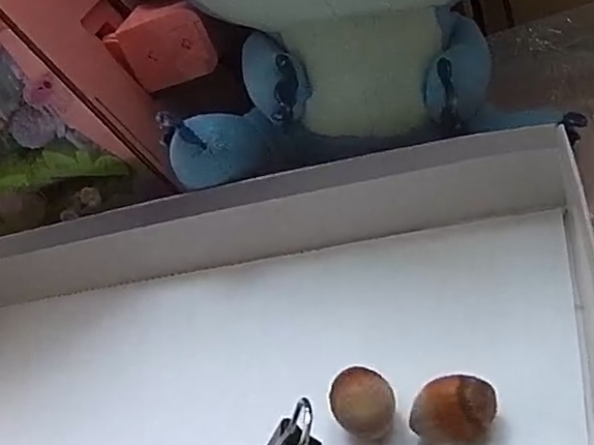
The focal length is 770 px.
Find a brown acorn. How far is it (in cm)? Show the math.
Location: (453, 412)
Edges: (409, 416), (496, 406)
Size in pixels = sqrt((496 - 409)**2 + (416 - 406)**2) = 88 px
Real size ~ 2.3 cm
Depth = focal length * real size / size in pixels = 770 * 2.3 / 88 = 20.1 cm
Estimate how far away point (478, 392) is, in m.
0.197
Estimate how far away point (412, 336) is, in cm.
23.8
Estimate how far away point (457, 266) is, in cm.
25.6
